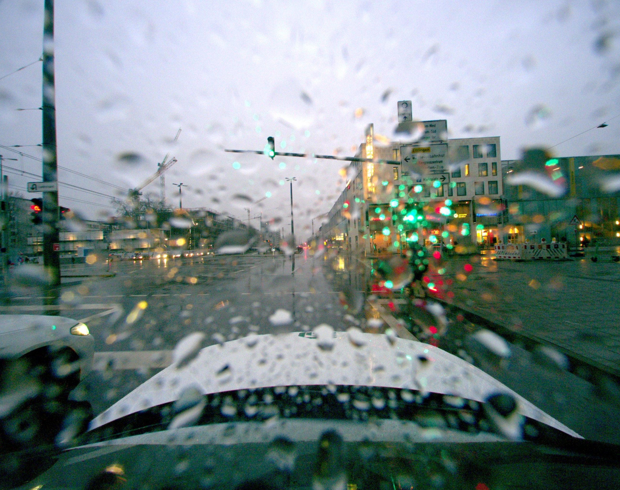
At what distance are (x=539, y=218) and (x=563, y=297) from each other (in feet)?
47.3

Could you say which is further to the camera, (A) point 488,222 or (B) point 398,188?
(A) point 488,222

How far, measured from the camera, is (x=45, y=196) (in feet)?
31.3

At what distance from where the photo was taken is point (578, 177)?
1835 inches

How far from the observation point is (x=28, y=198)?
31.1 feet

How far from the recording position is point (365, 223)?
44.6 meters

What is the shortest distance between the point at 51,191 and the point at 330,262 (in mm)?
49477

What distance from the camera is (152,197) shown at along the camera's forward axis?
3142 inches

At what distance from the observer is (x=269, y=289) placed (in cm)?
795

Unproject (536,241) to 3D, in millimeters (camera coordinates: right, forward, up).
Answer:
(13811, 14418, 133)

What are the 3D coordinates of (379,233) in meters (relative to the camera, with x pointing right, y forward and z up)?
(14.13, 50.59, 2.10)

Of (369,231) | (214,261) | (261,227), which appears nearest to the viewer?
(261,227)

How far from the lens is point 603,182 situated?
46.5 m

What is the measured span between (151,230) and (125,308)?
74.2 m

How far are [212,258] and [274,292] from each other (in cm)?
3774

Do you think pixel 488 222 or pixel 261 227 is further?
pixel 488 222

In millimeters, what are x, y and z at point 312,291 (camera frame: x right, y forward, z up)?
(-65, 7726, -1557)

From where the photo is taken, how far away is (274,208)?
1523 inches

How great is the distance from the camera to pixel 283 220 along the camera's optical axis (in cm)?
3917

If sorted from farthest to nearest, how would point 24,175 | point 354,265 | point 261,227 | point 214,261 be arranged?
point 354,265
point 214,261
point 261,227
point 24,175

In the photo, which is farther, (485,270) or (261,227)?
(261,227)

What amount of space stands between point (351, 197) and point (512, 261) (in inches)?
1723

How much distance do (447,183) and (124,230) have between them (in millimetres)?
81935
